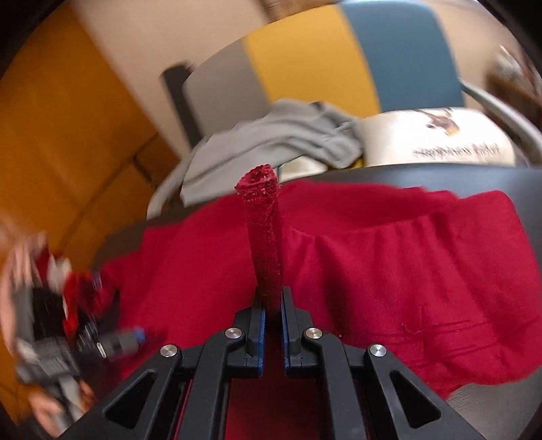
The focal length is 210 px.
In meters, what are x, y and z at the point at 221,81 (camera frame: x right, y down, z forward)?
(-0.211, -0.658, 0.683)

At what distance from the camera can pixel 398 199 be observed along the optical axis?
169 mm

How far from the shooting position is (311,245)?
0.573 ft

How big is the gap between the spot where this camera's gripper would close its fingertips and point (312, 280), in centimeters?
3.7

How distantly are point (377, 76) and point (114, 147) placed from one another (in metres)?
1.353

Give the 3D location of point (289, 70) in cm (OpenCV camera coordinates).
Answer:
(6.5, -58.9, 56.6)

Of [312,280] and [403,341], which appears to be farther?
[312,280]

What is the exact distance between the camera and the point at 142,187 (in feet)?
3.531

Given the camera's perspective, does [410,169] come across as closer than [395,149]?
Yes

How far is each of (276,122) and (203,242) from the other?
0.507 meters

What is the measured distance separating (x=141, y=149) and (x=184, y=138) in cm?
31.9

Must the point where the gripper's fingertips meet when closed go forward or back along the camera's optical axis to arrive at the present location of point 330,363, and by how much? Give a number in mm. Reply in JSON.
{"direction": "back", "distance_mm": 73}

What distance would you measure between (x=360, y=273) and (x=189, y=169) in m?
0.782

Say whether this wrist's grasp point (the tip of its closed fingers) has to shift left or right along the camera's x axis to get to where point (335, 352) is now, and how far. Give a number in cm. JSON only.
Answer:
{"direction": "right", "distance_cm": 2.1}

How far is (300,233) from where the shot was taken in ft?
0.614

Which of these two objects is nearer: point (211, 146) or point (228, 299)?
point (228, 299)

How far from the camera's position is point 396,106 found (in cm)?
51.4

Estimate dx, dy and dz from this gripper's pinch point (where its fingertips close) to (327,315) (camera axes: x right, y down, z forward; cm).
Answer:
(3.7, 1.8, 0.3)

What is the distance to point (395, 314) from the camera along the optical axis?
10.5 centimetres

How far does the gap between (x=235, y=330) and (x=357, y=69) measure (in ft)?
2.566

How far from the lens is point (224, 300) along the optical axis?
182 mm

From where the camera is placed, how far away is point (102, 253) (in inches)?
25.15

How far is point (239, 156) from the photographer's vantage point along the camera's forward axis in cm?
60.2

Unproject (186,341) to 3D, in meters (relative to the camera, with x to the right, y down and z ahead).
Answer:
(-0.083, 0.104, 0.173)

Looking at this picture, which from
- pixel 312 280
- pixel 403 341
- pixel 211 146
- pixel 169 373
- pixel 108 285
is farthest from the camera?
pixel 211 146

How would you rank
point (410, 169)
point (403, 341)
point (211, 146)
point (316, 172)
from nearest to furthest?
1. point (403, 341)
2. point (410, 169)
3. point (316, 172)
4. point (211, 146)

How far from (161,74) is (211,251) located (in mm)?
1143
